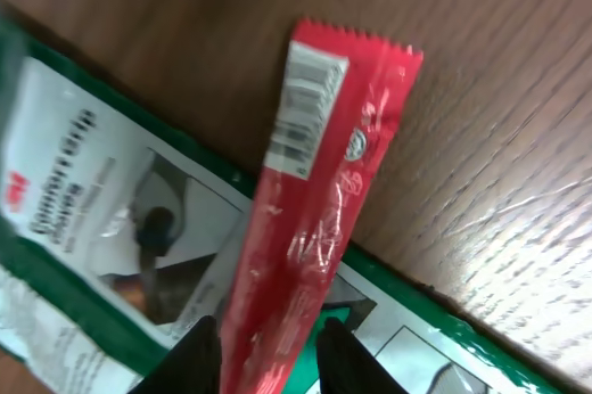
- If the red packet located at (350, 72) rolls and bumps the green packet located at (51, 169), does the green packet located at (51, 169) get pushed right or left as the camera sees it?
= left
- Suppose a coordinate system puts the red packet located at (350, 72) at a lower x than the green packet located at (51, 169). Toward which image side, right or left, does x increase?
= left
